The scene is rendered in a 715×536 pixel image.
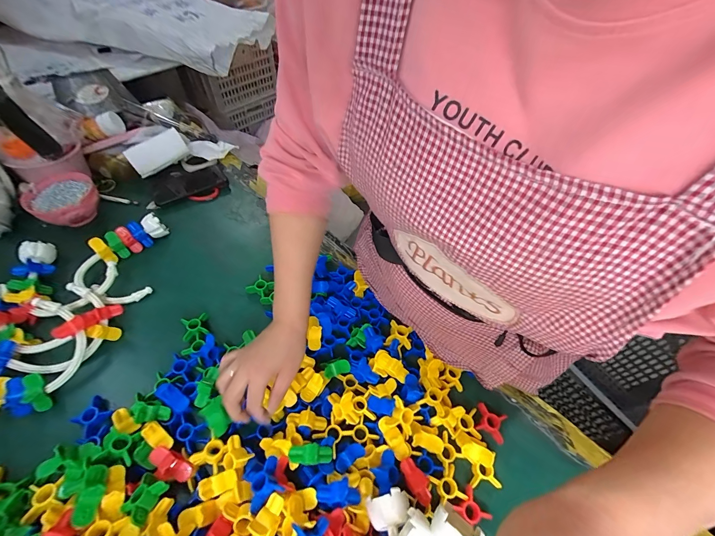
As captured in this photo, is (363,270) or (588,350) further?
(363,270)

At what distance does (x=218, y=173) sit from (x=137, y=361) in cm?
46.7

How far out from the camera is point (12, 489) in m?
0.368

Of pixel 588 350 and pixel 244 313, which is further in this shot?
pixel 244 313

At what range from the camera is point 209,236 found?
65.4 centimetres

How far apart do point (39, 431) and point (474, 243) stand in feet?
2.031

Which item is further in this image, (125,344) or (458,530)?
(125,344)

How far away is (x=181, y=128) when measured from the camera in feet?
2.649

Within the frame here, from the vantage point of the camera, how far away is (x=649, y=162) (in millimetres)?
137

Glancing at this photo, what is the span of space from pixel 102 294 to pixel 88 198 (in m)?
0.232

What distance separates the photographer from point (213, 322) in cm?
53.6

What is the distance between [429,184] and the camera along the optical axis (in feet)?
0.691

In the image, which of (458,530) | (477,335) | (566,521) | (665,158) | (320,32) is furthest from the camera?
(477,335)

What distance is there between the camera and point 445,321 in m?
0.392

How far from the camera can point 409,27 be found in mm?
182

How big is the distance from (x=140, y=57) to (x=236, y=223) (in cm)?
80.4

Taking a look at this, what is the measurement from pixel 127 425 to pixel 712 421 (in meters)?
0.591

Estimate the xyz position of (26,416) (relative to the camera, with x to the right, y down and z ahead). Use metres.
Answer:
(-0.453, 0.203, 0.423)

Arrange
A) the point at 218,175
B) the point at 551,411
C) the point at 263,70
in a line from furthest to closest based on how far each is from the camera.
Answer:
1. the point at 263,70
2. the point at 218,175
3. the point at 551,411

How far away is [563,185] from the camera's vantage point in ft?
0.517

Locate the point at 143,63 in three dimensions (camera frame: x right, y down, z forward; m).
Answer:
(-0.692, -0.660, 0.999)

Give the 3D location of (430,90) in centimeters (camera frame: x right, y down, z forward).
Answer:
(4.4, -10.6, 18.5)

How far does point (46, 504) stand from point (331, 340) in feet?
1.243
